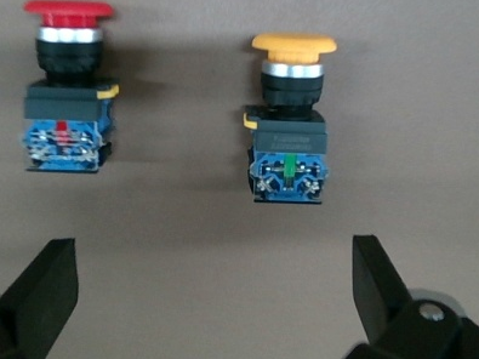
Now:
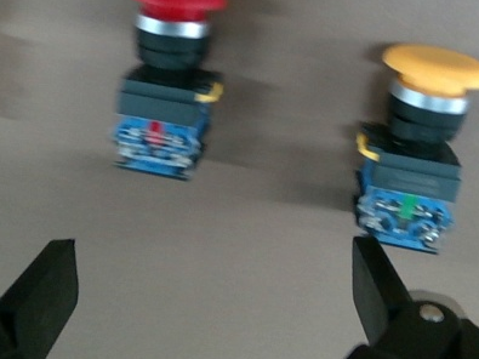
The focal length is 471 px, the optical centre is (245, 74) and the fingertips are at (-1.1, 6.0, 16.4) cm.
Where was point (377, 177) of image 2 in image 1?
[260, 142]
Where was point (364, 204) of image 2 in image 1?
[254, 169]
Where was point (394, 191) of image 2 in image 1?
[276, 152]
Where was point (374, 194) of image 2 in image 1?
[260, 159]
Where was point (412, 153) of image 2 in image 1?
[285, 117]
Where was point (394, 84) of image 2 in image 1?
[263, 63]
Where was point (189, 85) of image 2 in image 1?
[89, 85]
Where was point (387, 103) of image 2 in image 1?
[261, 82]
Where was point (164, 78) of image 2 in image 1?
[65, 81]
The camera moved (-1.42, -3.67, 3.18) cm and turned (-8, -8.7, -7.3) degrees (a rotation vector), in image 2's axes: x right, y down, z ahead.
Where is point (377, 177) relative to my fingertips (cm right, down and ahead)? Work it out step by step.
In image 1: (260, 142)
Lens distortion: small
Corrected for the turn = (260, 142) rotated by (8, 8.7, 7.3) degrees = (327, 82)
Parallax in y = 82 - 177 = -95 px
Pixels from centre = 82 - 74 = 8 px
Depth = (focal length * move down - pixels from centre * move ahead) / parallax = (471 * (-3.67) - 8 * 3.18) / (-95) = (-1728.57 - 25.44) / (-95) = -1754.01 / (-95) = 18.5 cm
Right of the camera = (x - centre x) * depth / focal length = (377 - 245) * 18.5 / 471 = 5.2 cm
Down from the camera = (y - centre y) * depth / focal length = (177 - 74) * 18.5 / 471 = 4.0 cm
From the fingertips = (right, down, depth) - fingertips = (5.2, 4.0, 18.5) - (-1.1, 6.0, 16.4) = (6.3, -2.0, 2.1) cm
Between the fingers? no
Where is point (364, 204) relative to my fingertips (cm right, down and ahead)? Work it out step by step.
In image 1: (254, 169)
Lens distortion: small
Corrected for the turn = (254, 169) rotated by (8, 8.7, 7.3) degrees = (317, 108)
Parallax in y = 108 - 204 = -96 px
Pixels from centre = 108 - 74 = 34 px
Depth = (focal length * move down - pixels from centre * move ahead) / parallax = (471 * (-3.67) - 34 * 3.18) / (-96) = (-1728.57 - 108.12) / (-96) = -1836.69 / (-96) = 19.1 cm
Right of the camera = (x - centre x) * depth / focal length = (364 - 245) * 19.1 / 471 = 4.8 cm
Down from the camera = (y - centre y) * depth / focal length = (204 - 74) * 19.1 / 471 = 5.3 cm
From the fingertips = (right, down, depth) - fingertips = (4.8, 5.3, 19.1) - (-1.1, 6.0, 16.4) = (5.9, -0.7, 2.7) cm
Between the fingers? no
